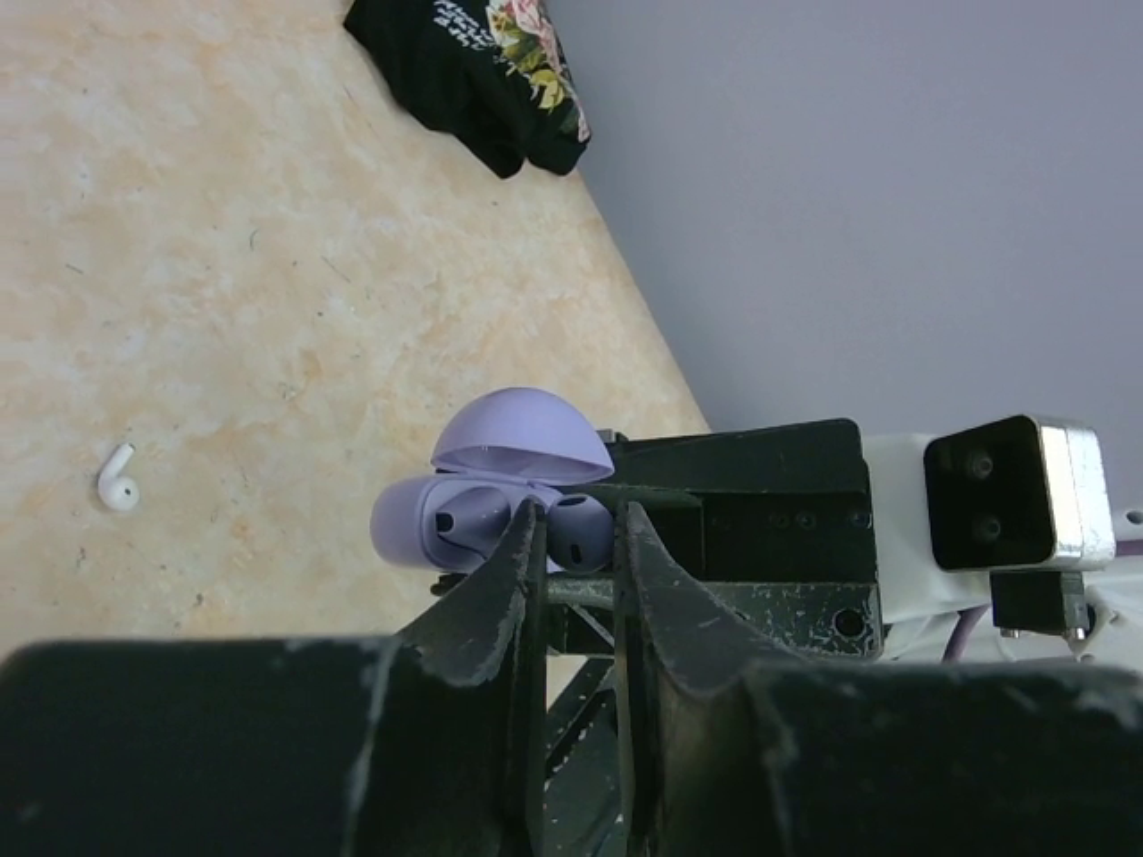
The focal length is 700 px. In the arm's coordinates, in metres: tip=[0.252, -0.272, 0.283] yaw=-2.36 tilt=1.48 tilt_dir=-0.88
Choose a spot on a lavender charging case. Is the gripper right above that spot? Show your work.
Lavender charging case: pixel (518, 441)
Going straight down, the gripper lands at: (584, 519)
Offset right in the picture ≈ -0.020 m
Offset up in the picture ≈ 0.010 m
Picture right, in the arm's axes = (cos(yaw), sin(yaw)) = (cos(-2.36), sin(-2.36)) = (-0.710, -0.704)
Picture up, in the arm's axes = (-sin(yaw), cos(yaw)) = (0.704, -0.710)
Move = offset right × picture right + offset up × picture up = -0.020 × (-0.710, -0.704) + 0.010 × (0.704, -0.710) = (0.021, 0.007) m
Target = tip + move = (0.252, -0.272) + (0.021, 0.007) = (0.273, -0.265) m
Length of the move = √(0.021² + 0.007²) = 0.022 m
Lined up (within 0.02 m)? 0.022 ≥ 0.02, so no
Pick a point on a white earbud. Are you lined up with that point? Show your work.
White earbud: pixel (116, 490)
Going straight down, the gripper lands at: (584, 519)
Offset right in the picture ≈ -0.051 m
Offset up in the picture ≈ 0.080 m
Picture right, in the arm's axes = (cos(yaw), sin(yaw)) = (cos(-2.36), sin(-2.36)) = (-0.710, -0.704)
Picture up, in the arm's axes = (-sin(yaw), cos(yaw)) = (0.704, -0.710)
Move = offset right × picture right + offset up × picture up = -0.051 × (-0.710, -0.704) + 0.080 × (0.704, -0.710) = (0.093, -0.021) m
Target = tip + move = (0.252, -0.272) + (0.093, -0.021) = (0.345, -0.293) m
Length of the move = √(0.093² + (-0.021)²) = 0.095 m
Lined up (within 0.02 m)? 0.095 ≥ 0.02, so no
